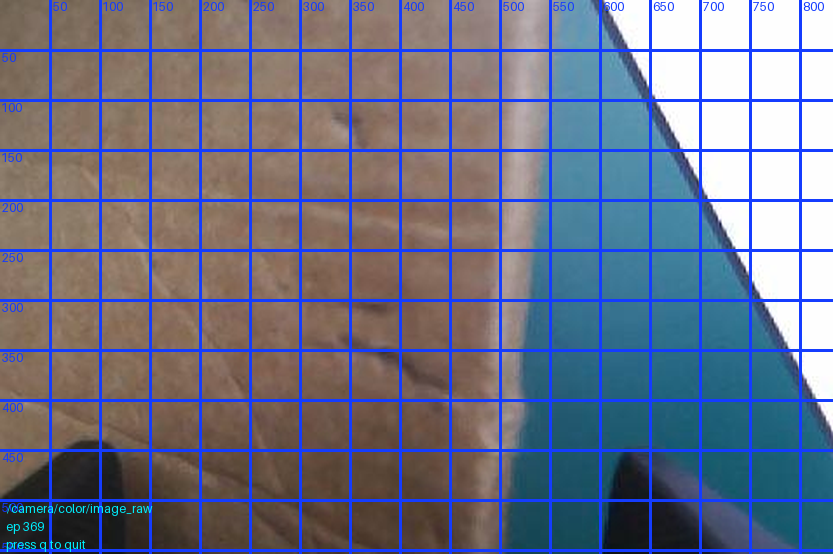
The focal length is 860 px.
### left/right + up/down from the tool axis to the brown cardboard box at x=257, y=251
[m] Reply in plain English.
It needs 0.014 meters left and 0.038 meters up.

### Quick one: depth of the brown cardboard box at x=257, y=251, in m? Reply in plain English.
The camera is 0.109 meters from the brown cardboard box at x=257, y=251.

